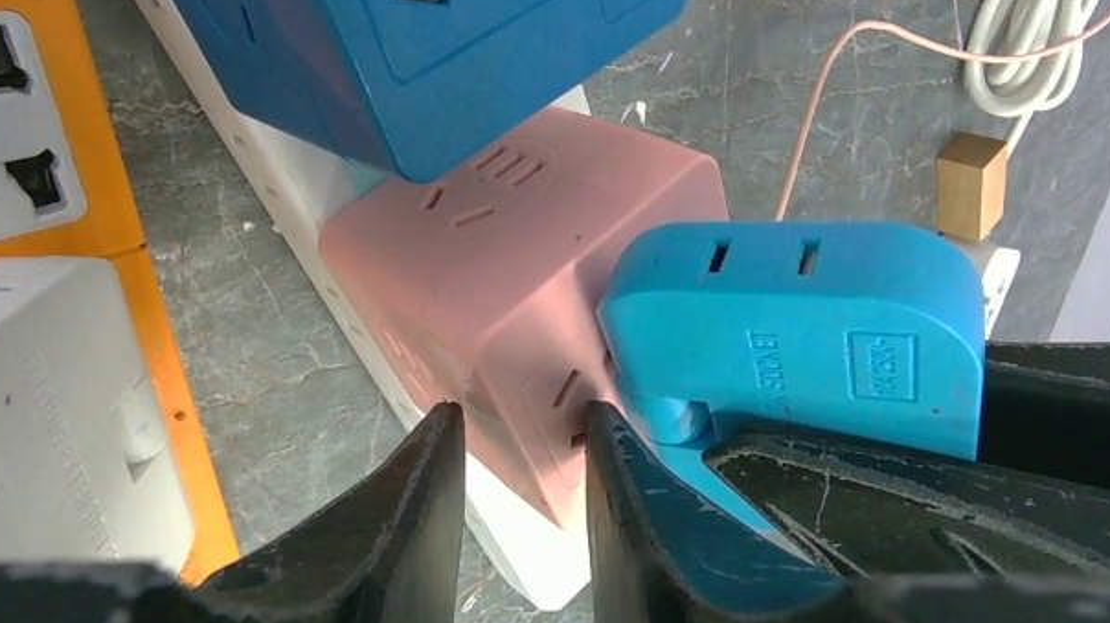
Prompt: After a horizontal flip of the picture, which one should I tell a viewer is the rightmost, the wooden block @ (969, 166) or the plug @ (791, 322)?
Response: The plug.

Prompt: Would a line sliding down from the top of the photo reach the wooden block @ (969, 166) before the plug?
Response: Yes.

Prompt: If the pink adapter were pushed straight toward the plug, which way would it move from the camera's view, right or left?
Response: Right.

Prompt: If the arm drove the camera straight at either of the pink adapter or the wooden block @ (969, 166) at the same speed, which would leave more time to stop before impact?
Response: The wooden block.

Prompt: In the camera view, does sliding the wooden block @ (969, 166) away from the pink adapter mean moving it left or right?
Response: Right.

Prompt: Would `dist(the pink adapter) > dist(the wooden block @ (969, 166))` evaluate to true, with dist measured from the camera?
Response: No.

